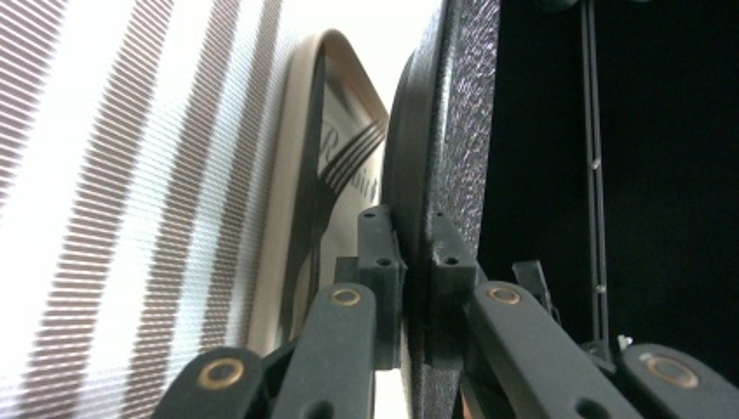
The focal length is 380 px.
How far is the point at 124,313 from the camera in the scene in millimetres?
92

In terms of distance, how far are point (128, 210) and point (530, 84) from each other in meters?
1.307

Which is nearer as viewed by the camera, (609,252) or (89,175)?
(89,175)

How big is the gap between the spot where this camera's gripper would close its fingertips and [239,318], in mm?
66

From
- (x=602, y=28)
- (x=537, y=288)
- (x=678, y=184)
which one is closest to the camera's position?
(x=537, y=288)

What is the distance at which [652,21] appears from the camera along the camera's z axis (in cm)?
110.7

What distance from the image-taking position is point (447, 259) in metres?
0.079

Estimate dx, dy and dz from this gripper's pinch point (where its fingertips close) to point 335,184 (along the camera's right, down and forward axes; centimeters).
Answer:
(-2.8, -2.1, 9.1)

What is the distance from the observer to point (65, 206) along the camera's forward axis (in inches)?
3.12

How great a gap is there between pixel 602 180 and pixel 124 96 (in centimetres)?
125.1

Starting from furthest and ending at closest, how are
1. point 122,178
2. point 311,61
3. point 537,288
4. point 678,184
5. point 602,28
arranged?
point 602,28, point 678,184, point 537,288, point 311,61, point 122,178

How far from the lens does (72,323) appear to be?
8.1cm

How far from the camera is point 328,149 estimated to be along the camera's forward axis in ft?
0.643

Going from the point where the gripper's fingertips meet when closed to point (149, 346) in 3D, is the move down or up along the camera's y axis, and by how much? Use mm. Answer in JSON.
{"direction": "down", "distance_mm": 29}

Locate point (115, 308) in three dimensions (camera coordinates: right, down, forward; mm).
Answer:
(-61, 24, 90)

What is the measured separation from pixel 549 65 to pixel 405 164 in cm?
130.6

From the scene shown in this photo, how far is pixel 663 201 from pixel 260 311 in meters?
1.227

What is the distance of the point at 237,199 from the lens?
0.131m

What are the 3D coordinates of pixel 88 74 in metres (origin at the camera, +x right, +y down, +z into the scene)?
(-0.062, -0.030, 0.083)

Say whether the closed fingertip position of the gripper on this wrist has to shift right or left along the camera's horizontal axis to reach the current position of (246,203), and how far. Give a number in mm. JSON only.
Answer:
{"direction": "left", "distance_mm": 54}

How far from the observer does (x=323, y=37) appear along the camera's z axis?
16.4 cm

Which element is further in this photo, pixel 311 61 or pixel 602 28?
pixel 602 28

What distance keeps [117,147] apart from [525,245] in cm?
119.8

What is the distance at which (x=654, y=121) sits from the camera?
3.509 feet

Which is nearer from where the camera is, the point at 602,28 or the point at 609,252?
the point at 609,252

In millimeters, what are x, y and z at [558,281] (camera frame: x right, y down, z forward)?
(563, 215, 1122)

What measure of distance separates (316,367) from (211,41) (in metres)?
0.108
